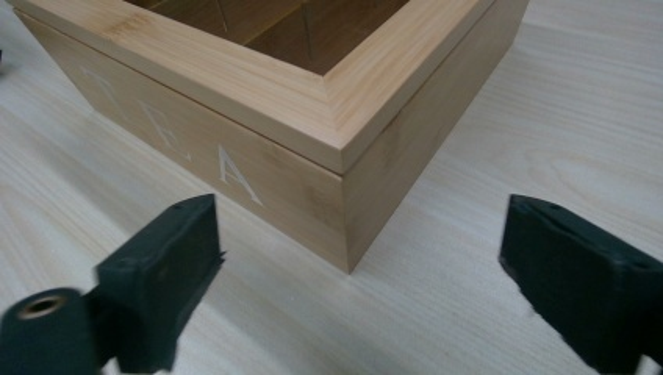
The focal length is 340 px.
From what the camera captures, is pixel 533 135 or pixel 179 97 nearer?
pixel 179 97

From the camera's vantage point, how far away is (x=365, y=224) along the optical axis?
143mm

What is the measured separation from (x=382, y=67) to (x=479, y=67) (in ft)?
0.376

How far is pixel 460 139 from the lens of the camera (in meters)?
0.206

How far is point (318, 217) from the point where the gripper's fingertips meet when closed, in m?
0.025

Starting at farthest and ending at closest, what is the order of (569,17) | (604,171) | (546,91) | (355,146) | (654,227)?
1. (569,17)
2. (546,91)
3. (604,171)
4. (654,227)
5. (355,146)

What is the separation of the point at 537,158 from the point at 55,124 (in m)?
0.321

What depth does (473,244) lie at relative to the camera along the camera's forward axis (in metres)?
0.165

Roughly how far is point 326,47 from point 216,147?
97 millimetres

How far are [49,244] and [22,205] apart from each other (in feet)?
0.132

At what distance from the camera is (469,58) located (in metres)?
0.168

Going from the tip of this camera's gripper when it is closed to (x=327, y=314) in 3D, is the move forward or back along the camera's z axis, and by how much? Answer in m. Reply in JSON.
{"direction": "forward", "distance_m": 0.038}

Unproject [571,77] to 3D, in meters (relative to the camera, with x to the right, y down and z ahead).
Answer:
(0.168, -0.077, 0.235)

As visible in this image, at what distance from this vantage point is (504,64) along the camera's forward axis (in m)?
0.248

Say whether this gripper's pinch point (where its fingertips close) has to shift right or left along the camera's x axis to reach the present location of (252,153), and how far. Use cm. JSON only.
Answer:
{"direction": "left", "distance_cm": 3.8}

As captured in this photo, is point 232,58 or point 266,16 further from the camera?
point 266,16

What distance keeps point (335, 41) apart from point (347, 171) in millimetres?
134

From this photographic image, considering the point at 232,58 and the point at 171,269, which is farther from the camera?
the point at 232,58

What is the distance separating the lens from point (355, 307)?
151mm

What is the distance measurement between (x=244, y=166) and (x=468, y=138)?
13.8cm

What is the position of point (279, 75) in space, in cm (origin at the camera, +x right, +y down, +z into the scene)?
(-1.7, -3.7, 11.3)

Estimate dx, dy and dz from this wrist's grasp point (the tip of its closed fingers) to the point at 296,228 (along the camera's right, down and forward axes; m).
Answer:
(-0.025, 0.013, 0.046)

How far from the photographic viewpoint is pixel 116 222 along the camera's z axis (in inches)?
7.37

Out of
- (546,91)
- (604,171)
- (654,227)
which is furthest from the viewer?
(546,91)

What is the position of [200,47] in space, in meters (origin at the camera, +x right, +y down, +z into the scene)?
(-0.049, -0.053, 0.127)

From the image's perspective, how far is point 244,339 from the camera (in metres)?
0.146

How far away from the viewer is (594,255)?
65 millimetres
